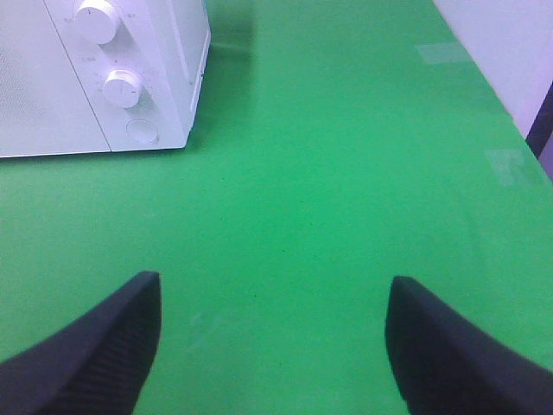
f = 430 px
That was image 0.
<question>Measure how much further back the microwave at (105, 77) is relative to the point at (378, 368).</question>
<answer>About 10 cm.</answer>
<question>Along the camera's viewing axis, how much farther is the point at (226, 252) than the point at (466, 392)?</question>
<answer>About 36 cm.</answer>
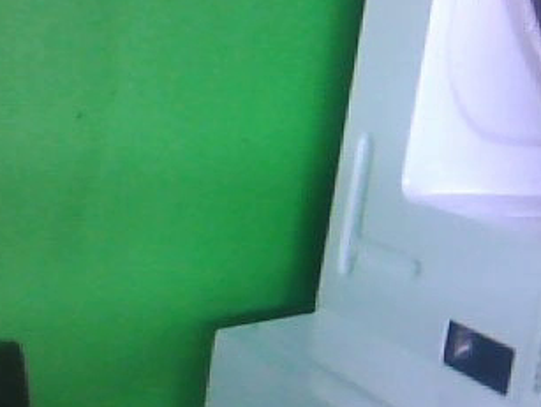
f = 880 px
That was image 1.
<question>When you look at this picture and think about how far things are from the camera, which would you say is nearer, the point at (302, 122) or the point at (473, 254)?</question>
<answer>The point at (473, 254).</answer>
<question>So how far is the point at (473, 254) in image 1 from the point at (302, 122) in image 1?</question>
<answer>About 7 cm.</answer>
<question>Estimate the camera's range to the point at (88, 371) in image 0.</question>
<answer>About 7 cm.</answer>
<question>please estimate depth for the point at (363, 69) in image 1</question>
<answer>About 25 cm.</answer>
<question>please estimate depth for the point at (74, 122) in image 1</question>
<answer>About 23 cm.</answer>
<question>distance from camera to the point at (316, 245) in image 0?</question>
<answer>About 43 cm.</answer>
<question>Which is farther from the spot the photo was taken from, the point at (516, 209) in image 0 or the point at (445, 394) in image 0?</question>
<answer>The point at (516, 209) in image 0.</answer>
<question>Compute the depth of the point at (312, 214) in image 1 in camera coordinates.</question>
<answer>About 27 cm.</answer>
